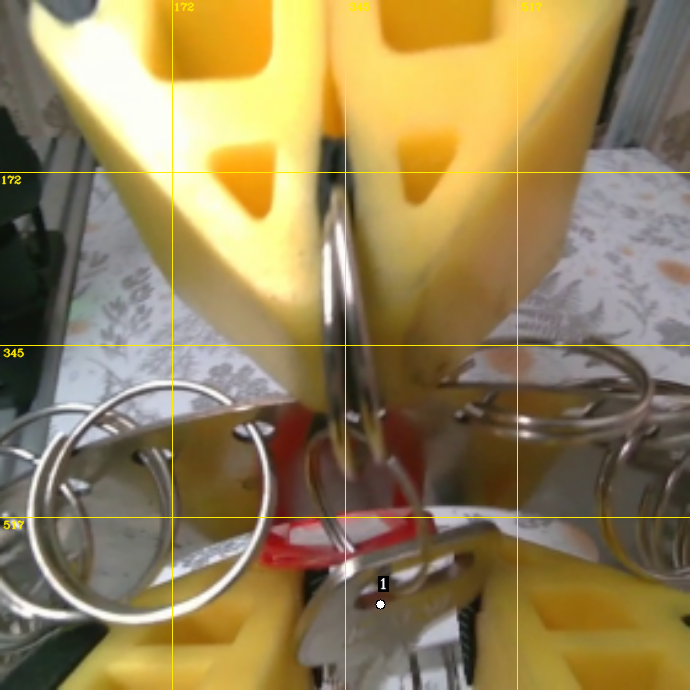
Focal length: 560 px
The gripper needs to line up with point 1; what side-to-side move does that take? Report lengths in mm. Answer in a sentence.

For the fingers to line up with point 1, the hand should shift 2 mm to the left.

